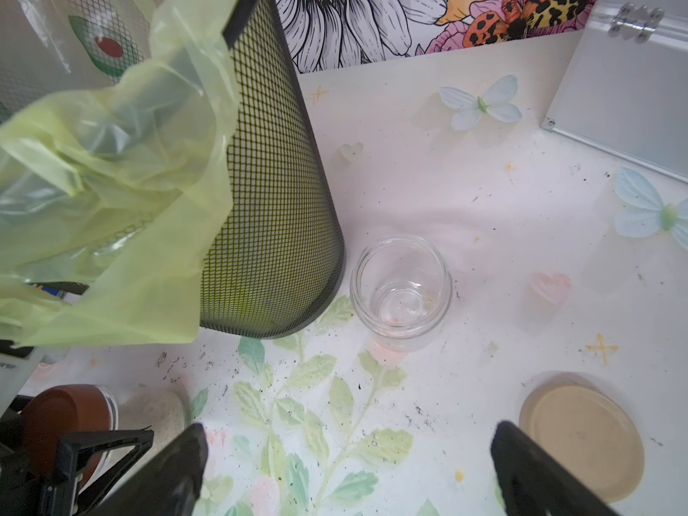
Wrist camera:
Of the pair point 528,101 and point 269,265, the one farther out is point 528,101.
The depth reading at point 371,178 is 401 millimetres.
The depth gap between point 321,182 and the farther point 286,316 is 43 millimetres.
